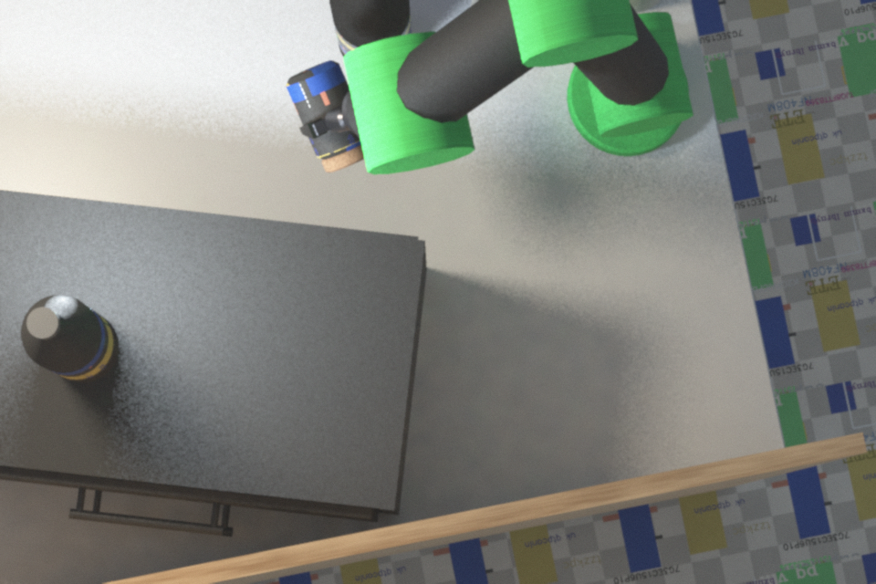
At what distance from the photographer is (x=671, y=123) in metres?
3.150

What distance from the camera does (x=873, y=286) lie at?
13.187 ft

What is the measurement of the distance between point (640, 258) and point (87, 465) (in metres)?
0.722

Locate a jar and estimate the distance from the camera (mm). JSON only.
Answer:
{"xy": [315, 105], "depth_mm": 2931}

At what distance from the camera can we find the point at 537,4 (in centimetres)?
250.8

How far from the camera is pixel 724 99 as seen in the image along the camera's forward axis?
404.6cm

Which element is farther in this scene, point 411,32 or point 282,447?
point 411,32

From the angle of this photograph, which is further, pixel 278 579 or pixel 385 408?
pixel 278 579

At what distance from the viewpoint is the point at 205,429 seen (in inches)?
115.87

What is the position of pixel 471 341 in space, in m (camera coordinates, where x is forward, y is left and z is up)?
(3.251, -0.039, -0.058)

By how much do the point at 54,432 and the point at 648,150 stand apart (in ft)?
2.568

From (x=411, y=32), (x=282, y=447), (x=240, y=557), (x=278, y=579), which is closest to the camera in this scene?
(x=240, y=557)

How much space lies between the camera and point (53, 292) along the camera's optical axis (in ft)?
9.703

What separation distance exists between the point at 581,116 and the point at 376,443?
0.526 meters

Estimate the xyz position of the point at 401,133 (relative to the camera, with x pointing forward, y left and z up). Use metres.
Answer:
(2.686, 0.035, 0.153)

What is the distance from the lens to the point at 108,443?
294.2 cm

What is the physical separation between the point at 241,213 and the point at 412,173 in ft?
0.678

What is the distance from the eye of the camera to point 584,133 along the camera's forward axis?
3.242m
